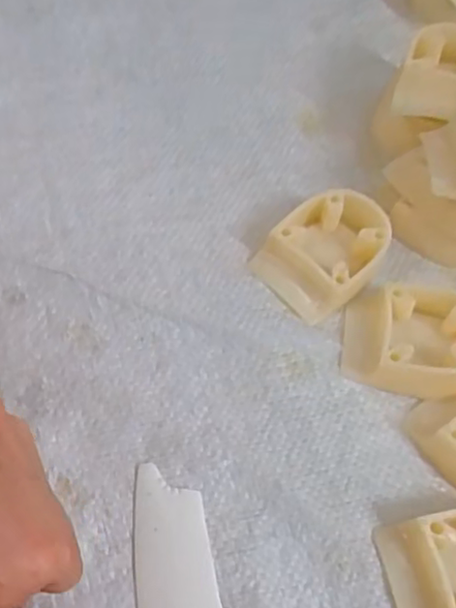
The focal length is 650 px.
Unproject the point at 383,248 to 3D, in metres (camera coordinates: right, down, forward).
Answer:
(0.070, -0.024, 0.320)

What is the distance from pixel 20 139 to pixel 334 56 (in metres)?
0.190

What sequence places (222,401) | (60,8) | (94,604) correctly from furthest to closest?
(60,8) → (222,401) → (94,604)

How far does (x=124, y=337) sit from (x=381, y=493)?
0.131 meters

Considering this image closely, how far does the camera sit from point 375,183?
1.169 ft

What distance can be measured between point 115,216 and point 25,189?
4.7 cm

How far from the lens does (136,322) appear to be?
29.6 centimetres

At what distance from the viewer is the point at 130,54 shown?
1.257ft

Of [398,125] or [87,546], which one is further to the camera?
[398,125]

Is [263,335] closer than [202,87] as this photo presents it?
Yes

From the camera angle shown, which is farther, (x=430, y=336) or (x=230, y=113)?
(x=230, y=113)

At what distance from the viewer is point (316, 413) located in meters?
0.292

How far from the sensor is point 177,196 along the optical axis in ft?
1.114

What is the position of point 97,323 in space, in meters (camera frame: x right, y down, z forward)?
(-0.061, 0.010, 0.293)

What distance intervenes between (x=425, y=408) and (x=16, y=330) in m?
0.186

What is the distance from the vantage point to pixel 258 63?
39.3 centimetres

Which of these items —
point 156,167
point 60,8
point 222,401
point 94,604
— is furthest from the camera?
point 60,8

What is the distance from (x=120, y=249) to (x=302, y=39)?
18.3 centimetres

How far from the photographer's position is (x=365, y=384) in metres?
0.301

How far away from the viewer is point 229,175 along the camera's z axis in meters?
0.353

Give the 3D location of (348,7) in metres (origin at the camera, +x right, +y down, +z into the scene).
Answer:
(0.068, -0.176, 0.432)

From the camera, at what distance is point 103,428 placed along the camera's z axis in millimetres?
269
